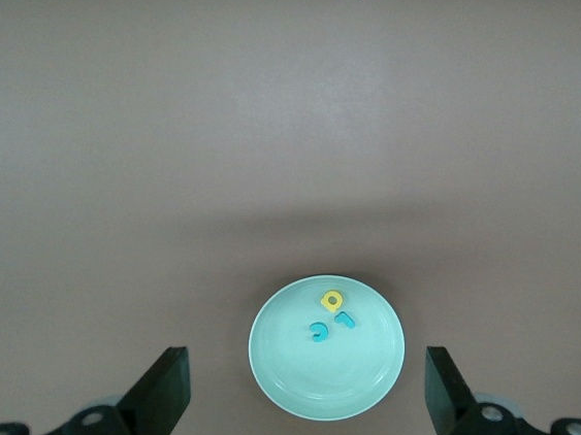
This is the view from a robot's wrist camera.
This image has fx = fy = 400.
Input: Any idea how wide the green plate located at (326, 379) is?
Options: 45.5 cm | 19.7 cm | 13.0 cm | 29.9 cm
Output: 19.7 cm
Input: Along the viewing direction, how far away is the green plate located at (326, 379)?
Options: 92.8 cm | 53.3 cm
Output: 53.3 cm
